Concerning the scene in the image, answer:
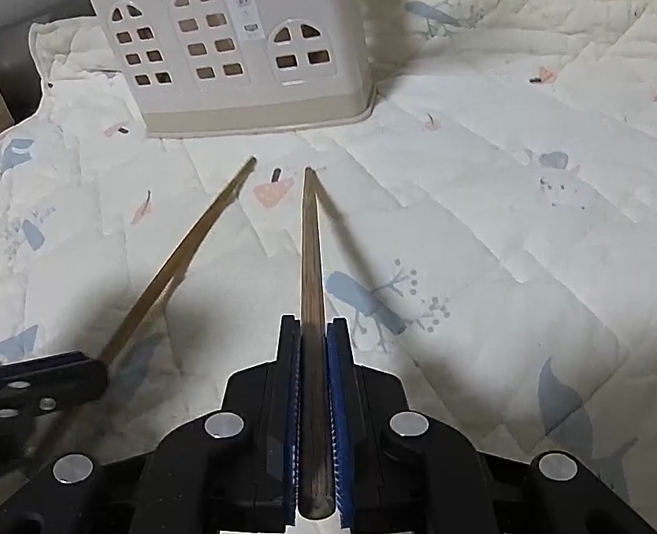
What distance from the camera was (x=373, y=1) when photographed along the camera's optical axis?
1.158 feet

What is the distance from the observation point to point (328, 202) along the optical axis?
0.27m

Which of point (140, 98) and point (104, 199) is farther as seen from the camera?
point (140, 98)

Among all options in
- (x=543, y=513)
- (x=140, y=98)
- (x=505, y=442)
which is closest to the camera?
(x=543, y=513)

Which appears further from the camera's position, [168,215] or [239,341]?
[168,215]

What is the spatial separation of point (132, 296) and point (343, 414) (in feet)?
0.65

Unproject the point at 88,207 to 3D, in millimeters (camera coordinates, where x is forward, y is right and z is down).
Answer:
(322, -175, -40)

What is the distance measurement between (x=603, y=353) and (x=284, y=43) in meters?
0.26

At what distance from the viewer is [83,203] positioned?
1.072 feet

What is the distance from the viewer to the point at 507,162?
10.66 inches

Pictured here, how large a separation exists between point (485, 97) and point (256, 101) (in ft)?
0.55

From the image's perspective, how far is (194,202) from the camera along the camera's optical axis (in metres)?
0.30

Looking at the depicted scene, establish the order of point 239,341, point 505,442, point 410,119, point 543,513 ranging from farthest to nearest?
1. point 410,119
2. point 239,341
3. point 505,442
4. point 543,513

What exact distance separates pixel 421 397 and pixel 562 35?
31.0 cm

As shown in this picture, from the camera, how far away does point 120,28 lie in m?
0.30

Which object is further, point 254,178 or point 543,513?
point 254,178

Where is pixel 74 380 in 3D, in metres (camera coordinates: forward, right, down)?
(0.182, -0.106, 0.051)

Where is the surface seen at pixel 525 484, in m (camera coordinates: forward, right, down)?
(0.068, 0.032, 0.036)

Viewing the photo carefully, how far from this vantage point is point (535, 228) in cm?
23.1

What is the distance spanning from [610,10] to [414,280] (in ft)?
0.95

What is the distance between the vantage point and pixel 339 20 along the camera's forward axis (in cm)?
27.9

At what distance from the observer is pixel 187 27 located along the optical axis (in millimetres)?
291

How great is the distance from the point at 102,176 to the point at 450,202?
10.43 inches
